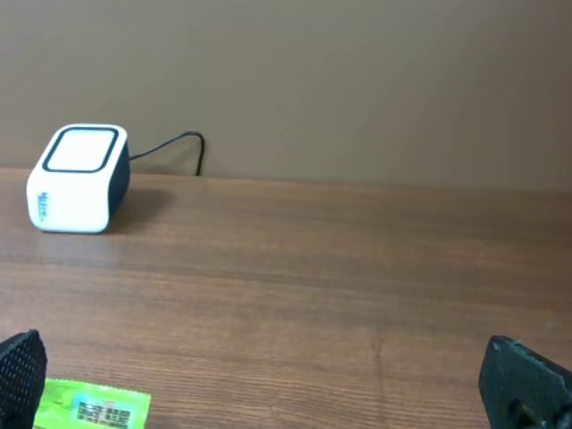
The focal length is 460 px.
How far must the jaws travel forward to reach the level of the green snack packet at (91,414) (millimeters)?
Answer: 114 millimeters.
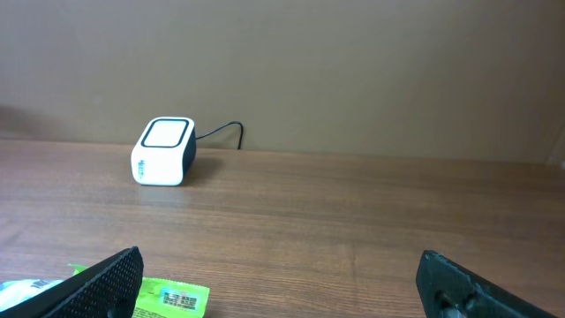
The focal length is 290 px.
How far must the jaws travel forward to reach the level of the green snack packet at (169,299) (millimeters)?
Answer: 115 millimeters.
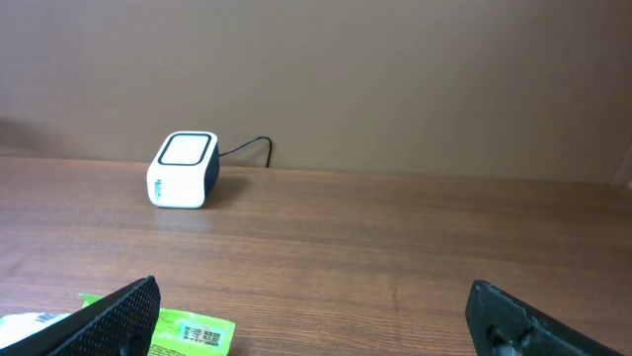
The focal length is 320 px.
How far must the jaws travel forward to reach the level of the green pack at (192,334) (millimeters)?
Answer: 115 millimeters.
